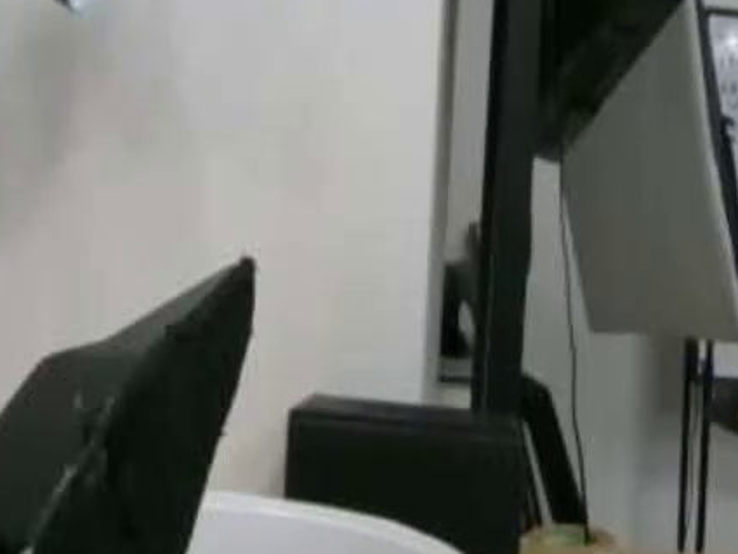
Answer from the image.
camera depth of the spot at 85,501 - 3.6 inches
distant one of the spot at 560,311, the spot at 448,429 - the spot at 560,311
depth at the spot at 608,58 - 37.7 inches
the spot at 608,58 ↔ the spot at 85,501 distance - 37.1 inches
more distant of the spot at 705,46 / the spot at 226,87 - the spot at 705,46
d(the spot at 705,46, the spot at 278,134) - 50.0 inches
the spot at 278,134 depth estimate - 34.7 inches
